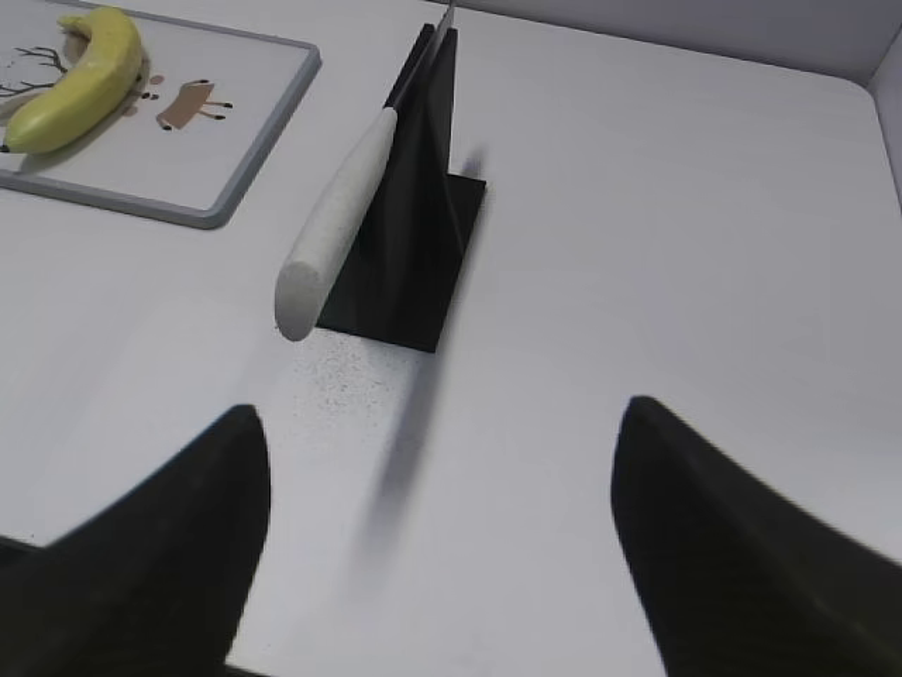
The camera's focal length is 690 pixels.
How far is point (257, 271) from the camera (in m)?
0.44
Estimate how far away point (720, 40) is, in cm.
64.2
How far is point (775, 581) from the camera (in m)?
0.07
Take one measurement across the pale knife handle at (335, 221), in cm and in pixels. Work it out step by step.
Physical span ≈ 2.0 cm
Opposite edges: (313, 211), (357, 232)
Span in pixels = sqrt((357 - 313)^2 + (232 - 211)^2) = 49 px
